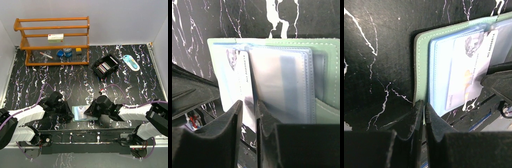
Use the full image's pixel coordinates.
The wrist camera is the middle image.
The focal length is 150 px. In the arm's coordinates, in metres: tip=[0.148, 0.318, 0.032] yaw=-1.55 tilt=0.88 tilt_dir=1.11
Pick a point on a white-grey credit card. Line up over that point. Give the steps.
White-grey credit card: at (242, 75)
Going straight down, the gripper lands at: (252, 101)
Offset right in the picture ≈ -0.015 m
Offset up in the picture ≈ 0.023 m
Picture right, in the arm's axes = (cos(yaw), sin(yaw)) = (cos(-1.55), sin(-1.55)) = (0.021, -1.000)
Picture up, in the arm's axes = (-sin(yaw), cos(yaw)) = (1.000, 0.021)
Move = offset right × picture right + offset up × picture up = -0.015 × (0.021, -1.000) + 0.023 × (1.000, 0.021) = (0.023, 0.015) m
New position = tip + move = (0.148, 0.318) + (0.023, 0.015) = (0.171, 0.333) m
Distance to move = √(0.023² + 0.015²) = 0.027 m
Lined up to begin with (within 0.02 m)? 0.027 ≥ 0.02, so no
